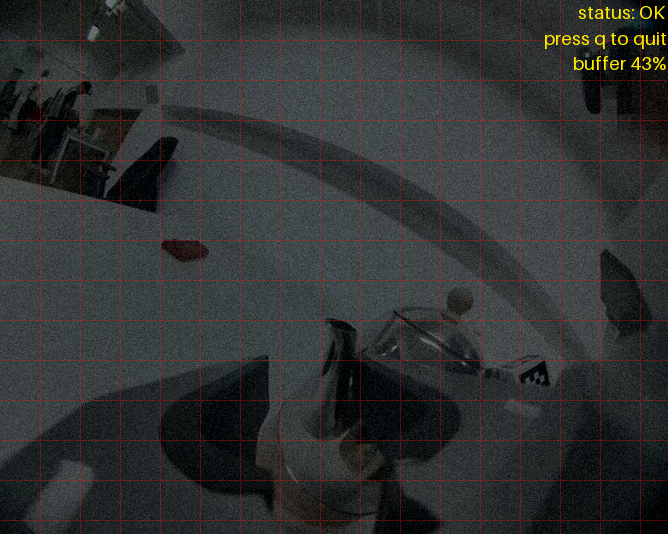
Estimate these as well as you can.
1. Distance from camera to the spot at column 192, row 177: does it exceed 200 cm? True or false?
False
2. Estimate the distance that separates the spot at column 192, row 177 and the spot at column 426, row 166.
162.3 cm
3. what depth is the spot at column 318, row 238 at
102.4 cm
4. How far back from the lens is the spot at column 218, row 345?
24.3 cm
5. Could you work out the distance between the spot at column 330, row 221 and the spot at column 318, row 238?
11.8 cm
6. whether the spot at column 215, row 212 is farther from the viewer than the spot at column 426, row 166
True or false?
True
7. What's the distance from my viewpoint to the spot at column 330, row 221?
101.7 cm
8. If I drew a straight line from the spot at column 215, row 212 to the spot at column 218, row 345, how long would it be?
117.8 cm
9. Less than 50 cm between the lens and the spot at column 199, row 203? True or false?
False
